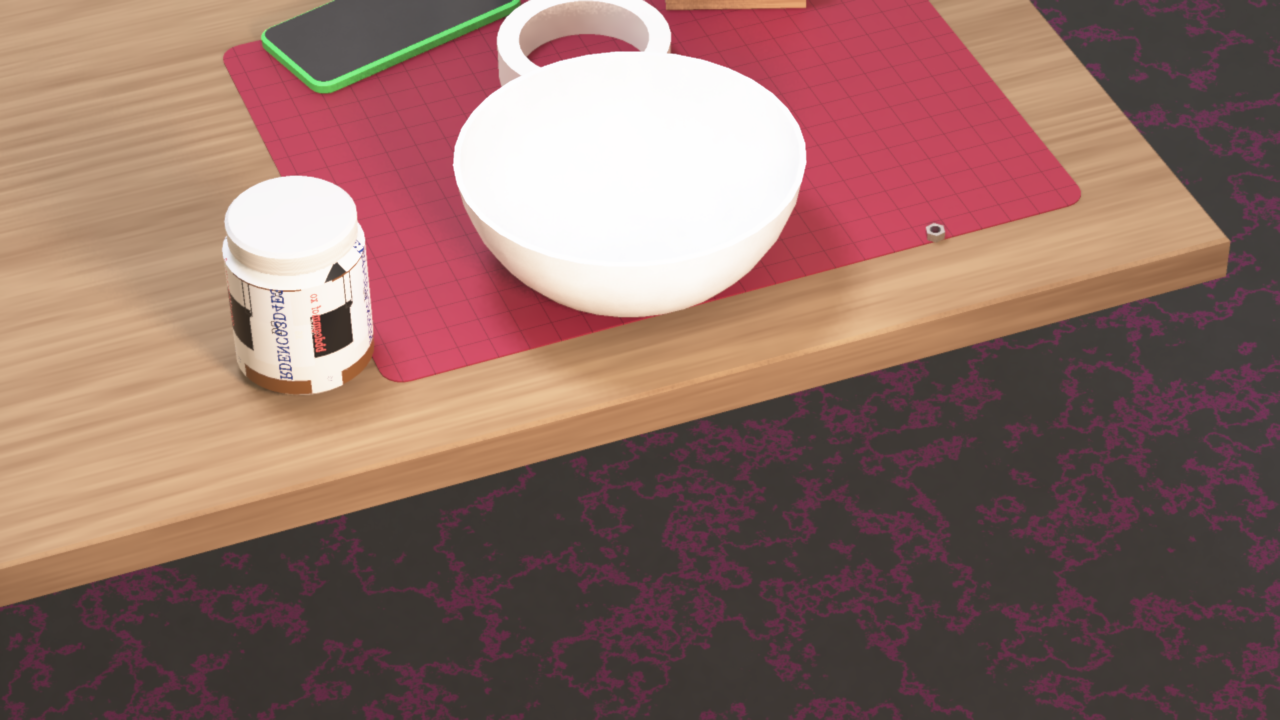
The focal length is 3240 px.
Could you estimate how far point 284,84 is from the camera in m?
1.888

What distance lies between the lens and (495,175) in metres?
1.756

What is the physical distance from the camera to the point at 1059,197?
70.72 inches

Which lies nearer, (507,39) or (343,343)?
(343,343)

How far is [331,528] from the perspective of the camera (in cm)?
275.1

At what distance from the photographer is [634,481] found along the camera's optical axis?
2.789 meters

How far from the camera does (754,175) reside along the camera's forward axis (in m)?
1.762

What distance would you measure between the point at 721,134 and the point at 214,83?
31.7cm

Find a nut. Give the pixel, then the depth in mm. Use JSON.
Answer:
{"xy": [935, 232], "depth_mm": 1774}

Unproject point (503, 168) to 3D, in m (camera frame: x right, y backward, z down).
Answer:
(-0.074, -1.762, -0.104)

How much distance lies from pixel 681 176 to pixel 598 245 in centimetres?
6.5

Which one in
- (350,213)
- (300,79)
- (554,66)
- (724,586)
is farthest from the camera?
(724,586)

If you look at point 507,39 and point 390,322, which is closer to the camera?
point 390,322

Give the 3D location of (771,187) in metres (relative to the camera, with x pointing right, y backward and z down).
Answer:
(0.071, -1.747, -0.093)

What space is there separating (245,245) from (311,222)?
0.036 meters

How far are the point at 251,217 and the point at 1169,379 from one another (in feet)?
4.619

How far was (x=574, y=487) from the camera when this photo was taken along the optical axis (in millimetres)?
2784

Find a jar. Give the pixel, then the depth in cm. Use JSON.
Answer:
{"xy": [298, 285], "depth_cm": 162.8}

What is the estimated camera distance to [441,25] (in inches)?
75.45
